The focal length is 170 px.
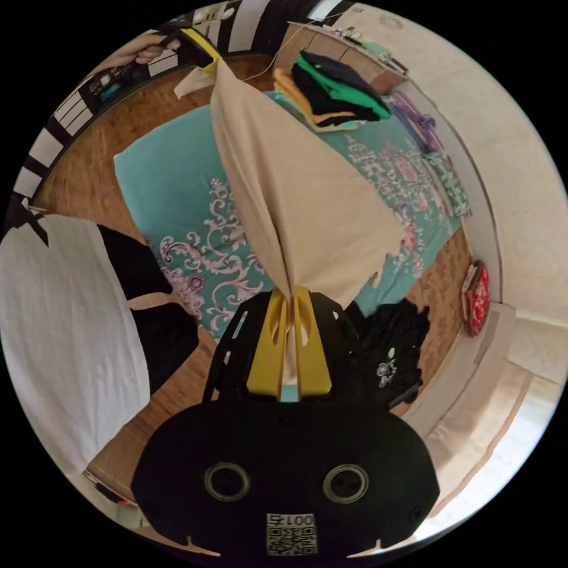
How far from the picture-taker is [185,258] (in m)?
0.43

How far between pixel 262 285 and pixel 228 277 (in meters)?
0.11

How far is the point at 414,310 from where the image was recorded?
736 millimetres

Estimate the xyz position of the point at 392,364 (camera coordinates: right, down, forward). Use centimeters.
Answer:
(53.6, 37.3, 68.5)

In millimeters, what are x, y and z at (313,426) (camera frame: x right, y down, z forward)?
(9, 44, 42)

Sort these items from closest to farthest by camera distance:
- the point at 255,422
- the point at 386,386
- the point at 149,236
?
the point at 255,422 → the point at 149,236 → the point at 386,386

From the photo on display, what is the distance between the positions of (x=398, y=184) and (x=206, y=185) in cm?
95.3

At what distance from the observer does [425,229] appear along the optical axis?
2.501 ft

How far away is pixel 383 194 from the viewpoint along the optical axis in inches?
25.61

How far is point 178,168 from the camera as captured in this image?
1.292 feet

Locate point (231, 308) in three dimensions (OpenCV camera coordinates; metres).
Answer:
(-0.162, 0.057, 0.481)

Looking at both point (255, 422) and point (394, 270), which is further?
point (394, 270)

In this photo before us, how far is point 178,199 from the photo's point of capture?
40.6 cm

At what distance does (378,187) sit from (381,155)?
266mm

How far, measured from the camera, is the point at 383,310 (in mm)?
657

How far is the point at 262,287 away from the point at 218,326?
180 mm

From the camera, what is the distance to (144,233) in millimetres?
382

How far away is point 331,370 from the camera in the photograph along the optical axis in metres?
0.07

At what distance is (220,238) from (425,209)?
1188mm

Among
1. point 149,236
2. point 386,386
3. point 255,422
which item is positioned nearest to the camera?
point 255,422

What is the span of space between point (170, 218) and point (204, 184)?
0.499 ft

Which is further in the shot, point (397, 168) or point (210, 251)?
point (397, 168)

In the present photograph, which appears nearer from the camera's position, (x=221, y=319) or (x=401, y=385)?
(x=221, y=319)
